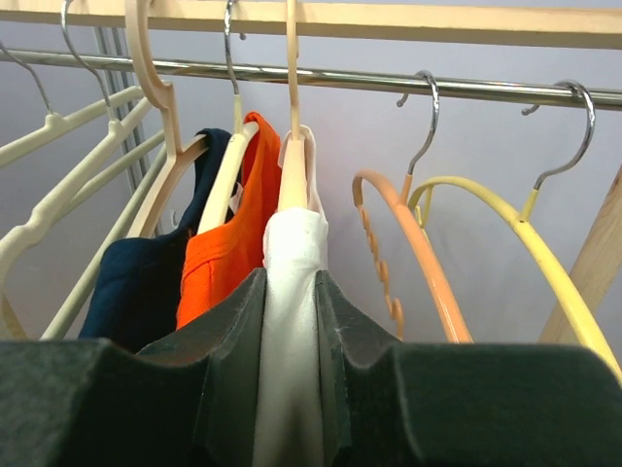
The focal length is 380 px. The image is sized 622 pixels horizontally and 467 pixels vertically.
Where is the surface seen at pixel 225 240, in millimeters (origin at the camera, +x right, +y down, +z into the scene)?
(-41, 5, 188)

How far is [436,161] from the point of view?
16.88 inches

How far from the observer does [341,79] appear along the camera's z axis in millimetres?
218

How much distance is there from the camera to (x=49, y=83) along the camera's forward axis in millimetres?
554

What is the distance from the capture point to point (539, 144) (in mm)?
368

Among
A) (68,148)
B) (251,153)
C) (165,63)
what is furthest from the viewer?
(68,148)

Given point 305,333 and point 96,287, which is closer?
point 305,333

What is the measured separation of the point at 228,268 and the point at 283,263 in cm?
5.5

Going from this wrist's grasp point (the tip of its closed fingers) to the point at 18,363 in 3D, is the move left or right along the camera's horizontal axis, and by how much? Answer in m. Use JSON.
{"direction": "left", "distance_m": 0.019}

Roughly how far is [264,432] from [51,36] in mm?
580

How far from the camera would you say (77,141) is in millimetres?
608

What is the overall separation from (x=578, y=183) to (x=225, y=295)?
0.36m

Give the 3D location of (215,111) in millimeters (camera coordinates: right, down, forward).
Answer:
(-141, -181, 570)

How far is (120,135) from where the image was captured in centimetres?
28.3

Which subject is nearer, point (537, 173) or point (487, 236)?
point (537, 173)

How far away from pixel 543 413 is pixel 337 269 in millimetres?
557

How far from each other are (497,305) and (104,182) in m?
0.46

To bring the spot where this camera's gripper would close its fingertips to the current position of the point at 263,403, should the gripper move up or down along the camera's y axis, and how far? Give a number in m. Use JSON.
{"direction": "down", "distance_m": 0.032}

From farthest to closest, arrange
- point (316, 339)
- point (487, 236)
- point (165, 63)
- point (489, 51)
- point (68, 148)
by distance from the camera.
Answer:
point (68, 148), point (487, 236), point (489, 51), point (165, 63), point (316, 339)

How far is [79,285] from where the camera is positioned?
22.3 cm

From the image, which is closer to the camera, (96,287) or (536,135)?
(96,287)

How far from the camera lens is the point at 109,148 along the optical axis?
10.39 inches

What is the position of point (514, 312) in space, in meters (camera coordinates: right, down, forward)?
(0.251, 0.099, 0.456)

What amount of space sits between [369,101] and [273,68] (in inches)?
9.38

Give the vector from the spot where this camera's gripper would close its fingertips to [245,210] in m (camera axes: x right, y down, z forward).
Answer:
(-0.031, -0.032, 0.078)

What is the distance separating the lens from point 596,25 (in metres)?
0.17

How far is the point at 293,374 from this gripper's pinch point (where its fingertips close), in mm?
40
